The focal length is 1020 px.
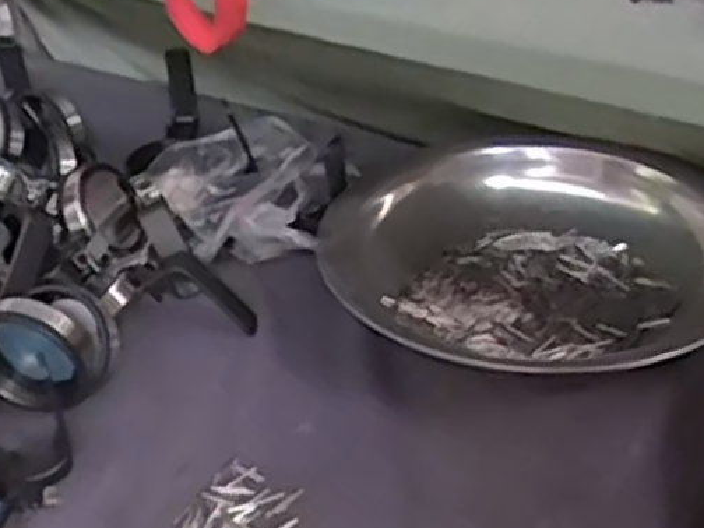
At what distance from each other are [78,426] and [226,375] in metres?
0.093

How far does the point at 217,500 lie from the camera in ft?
1.771

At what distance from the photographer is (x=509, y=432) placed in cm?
56.1

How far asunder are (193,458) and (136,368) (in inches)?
3.25

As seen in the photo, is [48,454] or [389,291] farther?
[389,291]

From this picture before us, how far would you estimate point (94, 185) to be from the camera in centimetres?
71.5

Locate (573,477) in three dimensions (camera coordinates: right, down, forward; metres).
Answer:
(0.115, 0.110, 0.541)

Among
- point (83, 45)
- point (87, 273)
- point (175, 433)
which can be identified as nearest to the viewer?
point (175, 433)

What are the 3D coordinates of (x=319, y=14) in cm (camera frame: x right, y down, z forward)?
(-2.1, -15.5, 63.0)

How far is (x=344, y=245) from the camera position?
638mm

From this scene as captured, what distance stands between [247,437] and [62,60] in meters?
0.628

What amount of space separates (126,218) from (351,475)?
0.261 meters

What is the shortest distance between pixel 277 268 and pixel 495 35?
219 millimetres

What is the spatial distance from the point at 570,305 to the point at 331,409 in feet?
0.574

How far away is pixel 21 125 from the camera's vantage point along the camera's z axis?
2.440 ft

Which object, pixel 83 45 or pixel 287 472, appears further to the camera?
pixel 83 45

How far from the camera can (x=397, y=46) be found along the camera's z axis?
61.1 centimetres

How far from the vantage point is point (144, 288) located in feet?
2.079

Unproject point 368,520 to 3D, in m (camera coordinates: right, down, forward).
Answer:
(0.008, 0.129, 0.519)

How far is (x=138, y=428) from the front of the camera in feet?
1.899

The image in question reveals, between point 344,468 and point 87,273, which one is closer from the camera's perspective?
point 344,468

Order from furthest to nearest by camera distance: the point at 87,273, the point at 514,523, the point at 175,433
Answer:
the point at 87,273 > the point at 175,433 > the point at 514,523

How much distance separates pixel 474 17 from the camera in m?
0.593
